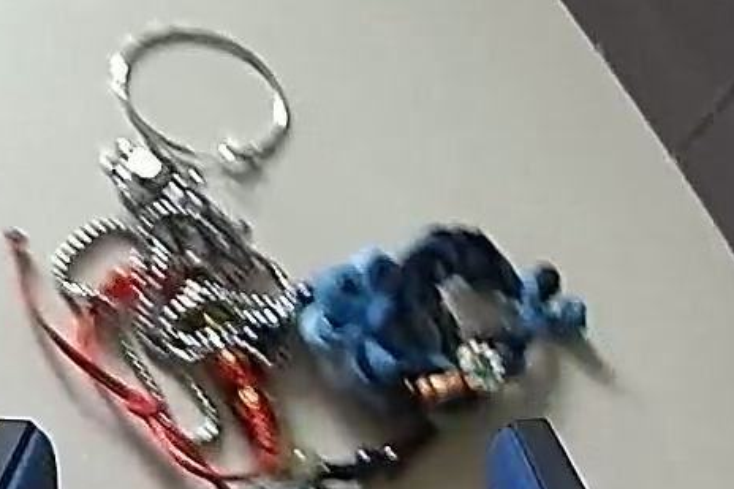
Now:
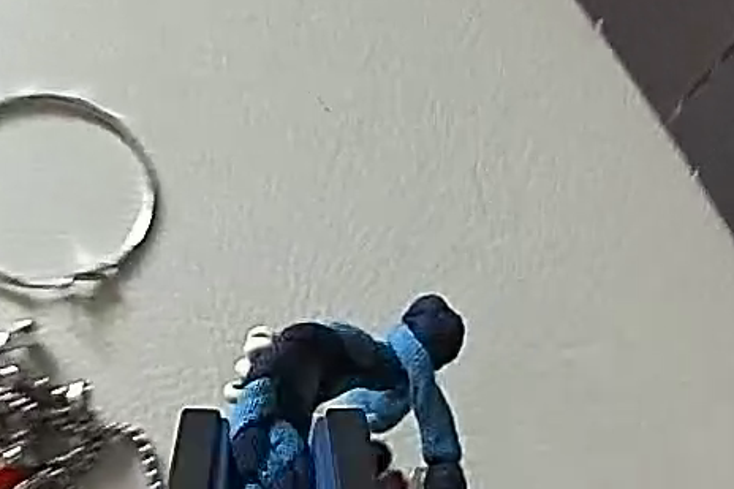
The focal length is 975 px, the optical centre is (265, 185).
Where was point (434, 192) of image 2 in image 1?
[484, 140]
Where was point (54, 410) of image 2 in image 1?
[221, 236]
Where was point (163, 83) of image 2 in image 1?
[286, 37]
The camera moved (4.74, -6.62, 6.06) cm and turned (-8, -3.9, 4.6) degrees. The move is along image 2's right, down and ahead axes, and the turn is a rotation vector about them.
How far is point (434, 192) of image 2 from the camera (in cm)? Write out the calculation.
Match in image 1: (484, 140)
Lens distortion: small
With the camera's turn undone = (484, 140) rotated by (8, 3.9, -4.6) degrees = (549, -21)
Shift in y = -21 - 192 = -213 px
Pixels from centre = -21 - 185 = -206 px
Depth = (focal length * move down - pixels from centre * move ahead) / shift = (975 * (-6.62) - (-206) * 6.06) / (-213) = (-6454.5 - (-1248.36)) / (-213) = -5206.14 / (-213) = 24.4 cm
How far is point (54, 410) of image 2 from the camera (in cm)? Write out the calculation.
Match in image 1: (221, 236)
Lens distortion: too large to triangulate
Depth by eye ~ 18.7 cm
